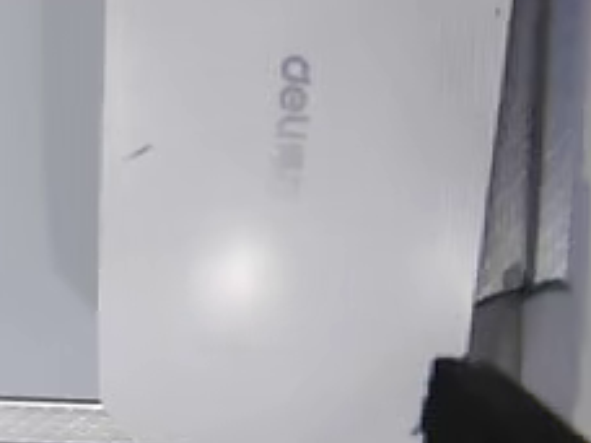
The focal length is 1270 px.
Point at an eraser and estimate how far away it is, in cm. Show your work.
Position in the image: (314, 99)
Edges: (105, 48), (500, 84)
Apparent size = √((500 - 105)² + (84 - 48)²) = 397 px
True size ≈ 6.3 cm
Depth = focal length × true size / apparent size = 1270 × 6.3 / 397 = 20.2 cm
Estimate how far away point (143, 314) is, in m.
0.22
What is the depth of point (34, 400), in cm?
26.3
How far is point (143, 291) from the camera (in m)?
0.22
